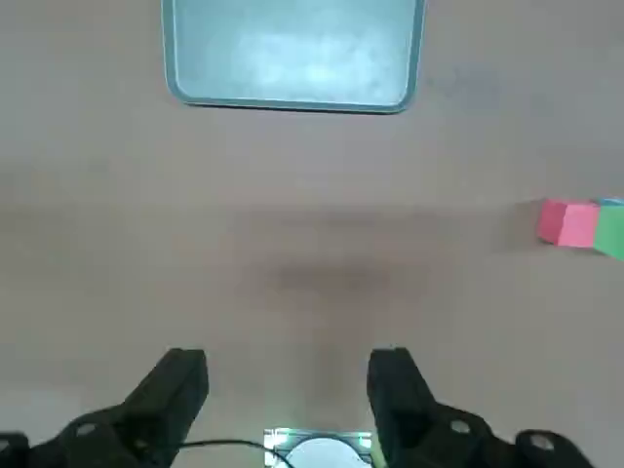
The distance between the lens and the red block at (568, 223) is 20.3 inches.
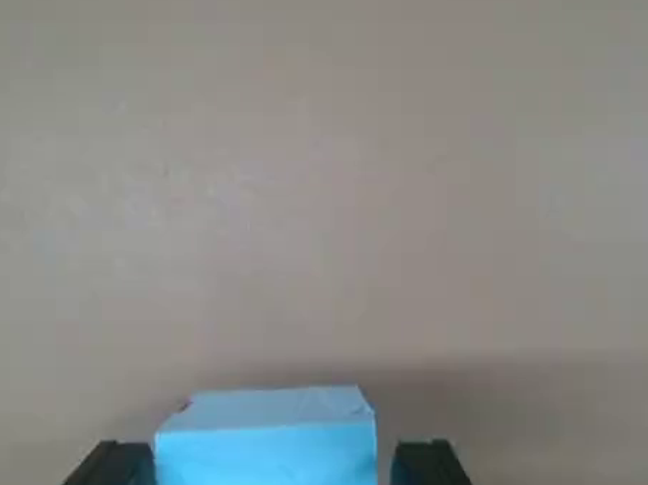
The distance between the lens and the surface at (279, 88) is 8.5 inches.
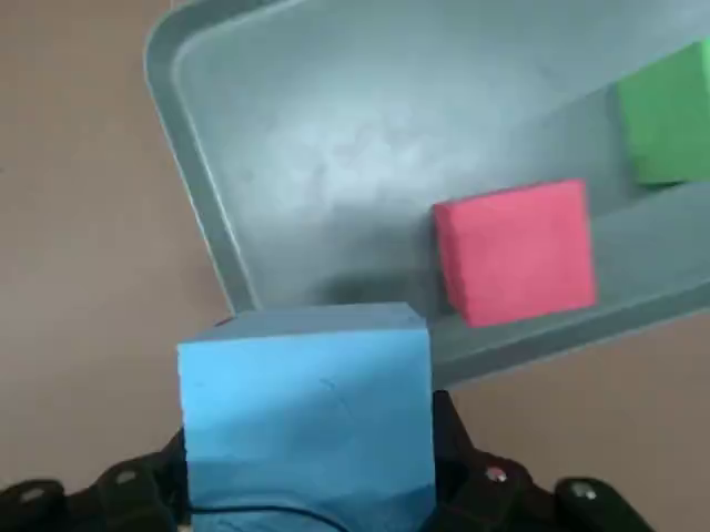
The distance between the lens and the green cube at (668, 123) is 8.2 inches.
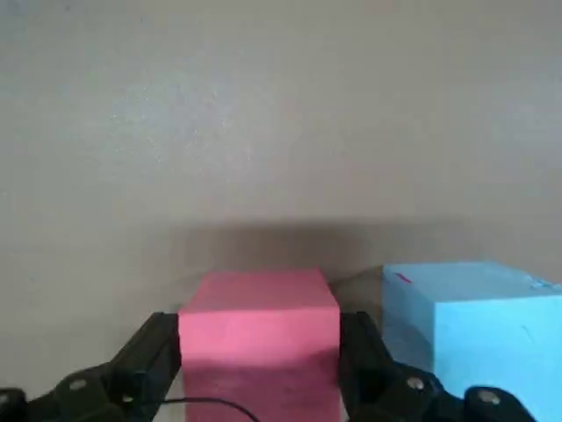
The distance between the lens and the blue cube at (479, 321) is 5.1 inches.
